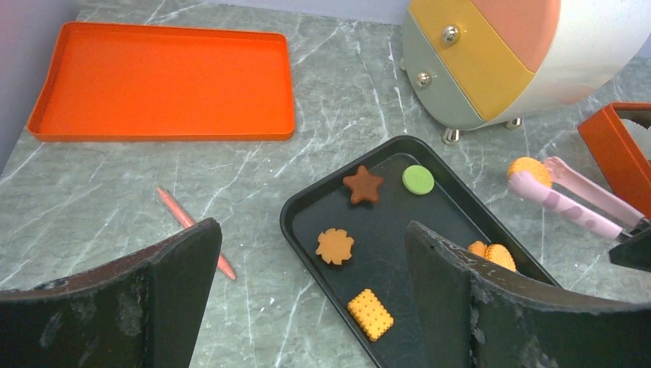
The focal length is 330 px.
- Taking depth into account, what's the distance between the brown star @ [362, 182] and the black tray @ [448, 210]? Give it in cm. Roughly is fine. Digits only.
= 13
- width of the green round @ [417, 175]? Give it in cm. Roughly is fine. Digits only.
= 5
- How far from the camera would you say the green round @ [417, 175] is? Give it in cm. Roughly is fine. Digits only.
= 46
